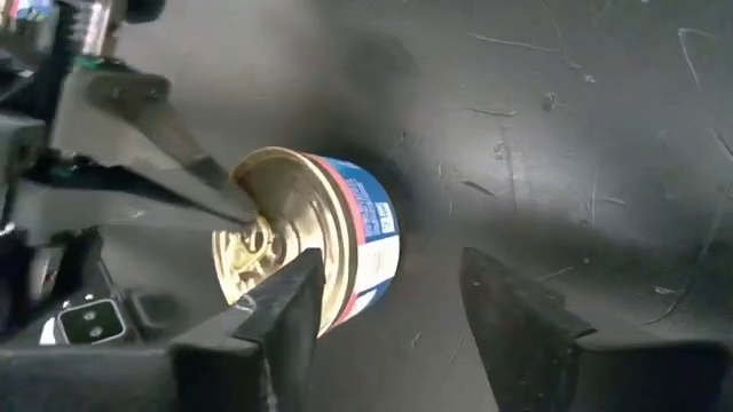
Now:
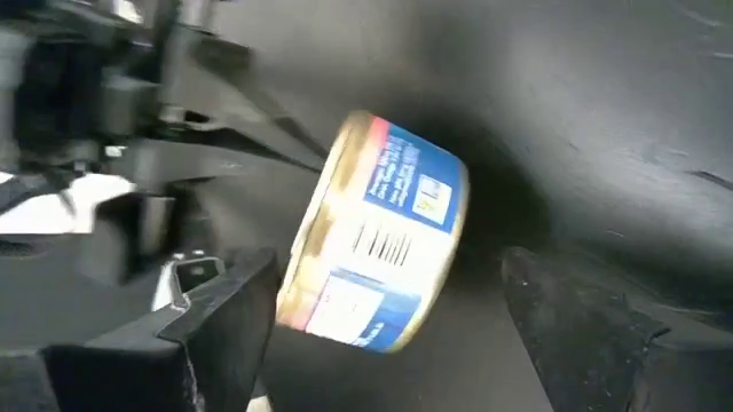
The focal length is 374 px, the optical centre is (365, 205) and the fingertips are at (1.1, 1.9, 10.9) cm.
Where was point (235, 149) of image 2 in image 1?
[143, 196]
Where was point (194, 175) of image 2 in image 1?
[89, 224]
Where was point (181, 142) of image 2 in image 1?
[78, 187]
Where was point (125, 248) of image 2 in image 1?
[9, 302]
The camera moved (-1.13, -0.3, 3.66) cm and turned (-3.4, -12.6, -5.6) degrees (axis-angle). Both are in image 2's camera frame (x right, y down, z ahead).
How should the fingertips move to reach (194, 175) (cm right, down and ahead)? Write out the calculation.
Match in image 1: (89, 224)
Lens distortion: small, but the shift is too small to rely on once the turn is undone
Depth by eye: about 17.1 cm
Right of the camera = (x - centre x) * depth / focal length = (194 - 365) * 17.1 / 374 = -7.8 cm
Down from the camera = (y - centre y) * depth / focal length = (175 - 205) * 17.1 / 374 = -1.4 cm
Offset = (right, down, depth) - fingertips = (-7.8, -1.4, 17.1) - (1.1, 1.9, 10.9) = (-8.9, -3.3, 6.2) cm
Is that point where the fingertips would close? no
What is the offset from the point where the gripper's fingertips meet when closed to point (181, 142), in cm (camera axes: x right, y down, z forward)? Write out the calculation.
Match in image 1: (78, 187)
Lens distortion: small, but the shift is too small to rely on once the turn is undone
Depth by eye: about 16.4 cm
Right of the camera = (x - centre x) * depth / focal length = (181 - 365) * 16.4 / 374 = -8.1 cm
Down from the camera = (y - centre y) * depth / focal length = (142 - 205) * 16.4 / 374 = -2.8 cm
Offset = (right, down, depth) - fingertips = (-8.1, -2.8, 16.4) - (1.1, 1.9, 10.9) = (-9.2, -4.7, 5.5) cm
Is that point where the fingertips would close? no
